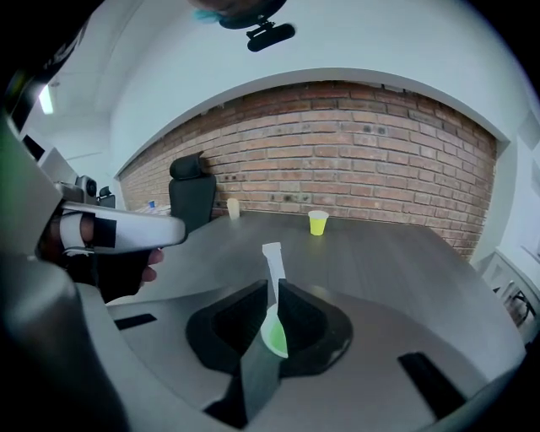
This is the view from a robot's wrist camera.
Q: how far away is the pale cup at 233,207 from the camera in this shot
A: About 24.9in.
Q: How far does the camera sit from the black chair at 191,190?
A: About 27.8in.
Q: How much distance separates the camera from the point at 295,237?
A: About 17.5in.
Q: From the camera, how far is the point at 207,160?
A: About 29.5in.
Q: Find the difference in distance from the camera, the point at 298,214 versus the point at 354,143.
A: About 8.1in.
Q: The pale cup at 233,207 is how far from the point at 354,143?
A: About 25.4in.
